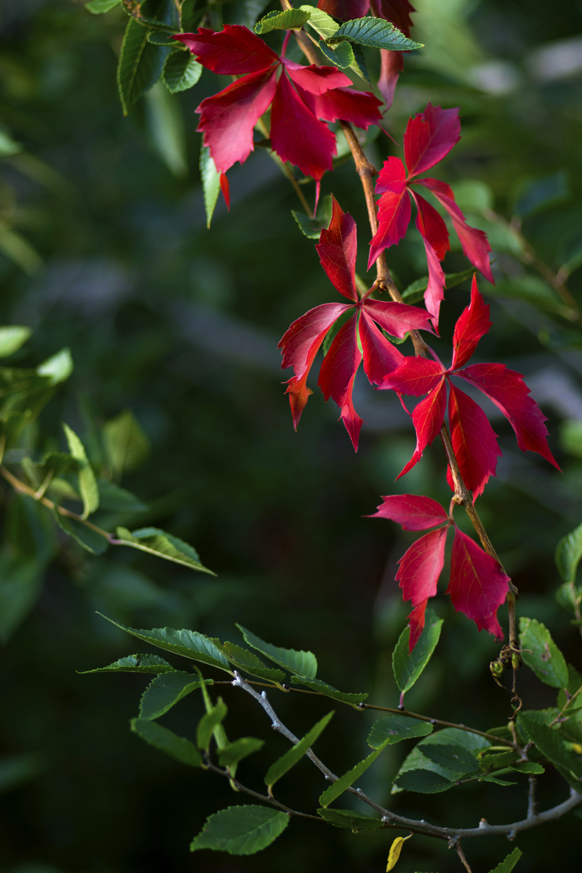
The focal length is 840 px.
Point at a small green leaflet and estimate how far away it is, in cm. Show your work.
Location: (180, 644)
Endpoints: (98, 613), (225, 658)
Span in the image = √((225 - 98)² + (658 - 613)²) = 135 px
Physical span ≈ 5.4 cm
Depth = focal length · physical span / span in the image = 840 · 5.4 / 135 = 33.6 cm
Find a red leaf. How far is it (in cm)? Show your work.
Location: (421, 575)
Endpoints: (409, 650), (431, 531)
Span in the image = √((431 - 409)² + (650 - 531)²) = 121 px
Physical span ≈ 4.8 cm
Depth = focal length · physical span / span in the image = 840 · 4.8 / 121 = 33.3 cm
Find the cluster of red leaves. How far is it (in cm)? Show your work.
Location: (348, 333)
Endpoints: (350, 215), (353, 446)
Span in the image = √((353 - 350)² + (446 - 215)²) = 231 px
Physical span ≈ 9.1 cm
Depth = focal length · physical span / span in the image = 840 · 9.1 / 231 = 33.1 cm
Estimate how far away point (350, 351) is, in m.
0.337
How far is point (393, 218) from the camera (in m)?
0.326
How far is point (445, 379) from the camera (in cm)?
32.7
